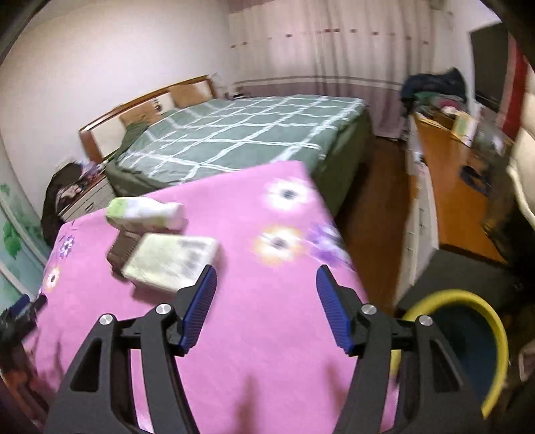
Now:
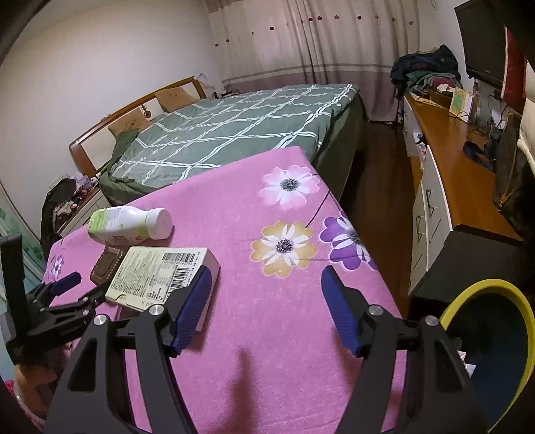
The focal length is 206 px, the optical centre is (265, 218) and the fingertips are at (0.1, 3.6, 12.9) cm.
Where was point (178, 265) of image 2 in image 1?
[193, 251]
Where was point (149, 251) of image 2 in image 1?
[165, 238]
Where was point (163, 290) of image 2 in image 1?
[179, 270]
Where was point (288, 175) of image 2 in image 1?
[288, 186]
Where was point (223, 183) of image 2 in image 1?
[233, 188]
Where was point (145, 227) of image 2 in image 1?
[162, 218]
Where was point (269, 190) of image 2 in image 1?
[270, 197]
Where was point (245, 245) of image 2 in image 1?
[247, 240]
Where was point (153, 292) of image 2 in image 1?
[171, 271]
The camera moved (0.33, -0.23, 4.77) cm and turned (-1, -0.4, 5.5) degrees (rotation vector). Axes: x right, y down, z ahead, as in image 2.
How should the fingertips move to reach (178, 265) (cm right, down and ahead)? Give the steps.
Same point in image 1: (193, 251)
Lens distortion: too large to triangulate
Estimated depth ≈ 17.0 cm
Right of the camera ≈ -7.8 cm
Down from the camera ≈ 4.3 cm
From the fingertips = (right, down, depth) − fingertips = (-7.8, 4.3, 17.0) − (0.1, 3.6, 12.9) = (-7.9, 0.7, 4.1) cm
If I closed now, would that point be between the fingertips? no
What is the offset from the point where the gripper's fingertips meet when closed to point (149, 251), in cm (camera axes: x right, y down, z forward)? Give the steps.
Same point in image 1: (165, 238)
Lens distortion: too large to triangulate
Estimated depth ≈ 19.4 cm
Right of the camera ≈ -12.5 cm
Down from the camera ≈ 3.5 cm
From the fingertips = (right, down, depth) − fingertips = (-12.5, 3.5, 19.4) − (0.1, 3.6, 12.9) = (-12.6, -0.1, 6.5) cm
If I closed now, would that point be between the fingertips? no
